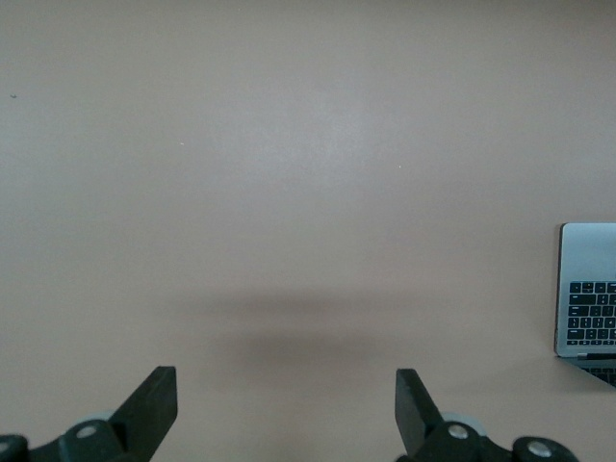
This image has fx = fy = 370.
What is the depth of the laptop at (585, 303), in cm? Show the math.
Physical size ≈ 22.7 cm
Edge pixels: (585, 223), (585, 371)
Apparent size = 371 − 223 = 148 px
Depth = focal length × physical size ÷ apparent size = 370 × 22.7 ÷ 148 = 56.8 cm
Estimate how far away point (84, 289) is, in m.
0.57
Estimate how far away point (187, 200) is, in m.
0.56
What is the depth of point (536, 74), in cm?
54.9
